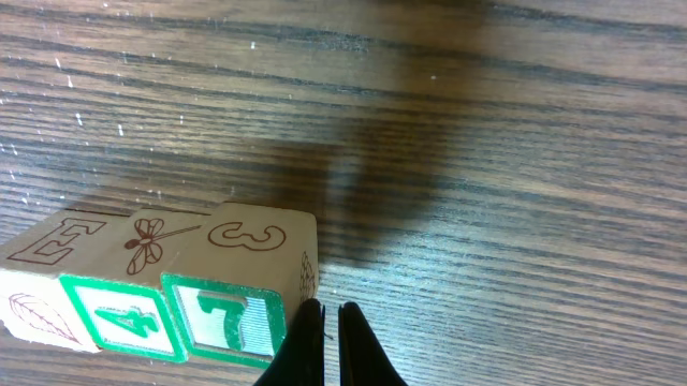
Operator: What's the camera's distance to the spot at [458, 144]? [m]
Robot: about 0.082 metres
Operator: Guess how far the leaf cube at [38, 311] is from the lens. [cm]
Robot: about 9.8 centimetres
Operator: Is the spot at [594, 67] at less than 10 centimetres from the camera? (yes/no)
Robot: yes
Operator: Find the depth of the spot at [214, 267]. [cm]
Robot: about 8.2 centimetres
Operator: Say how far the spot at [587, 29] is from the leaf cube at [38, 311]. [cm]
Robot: about 15.2 centimetres
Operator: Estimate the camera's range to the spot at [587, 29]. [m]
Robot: about 0.066 metres
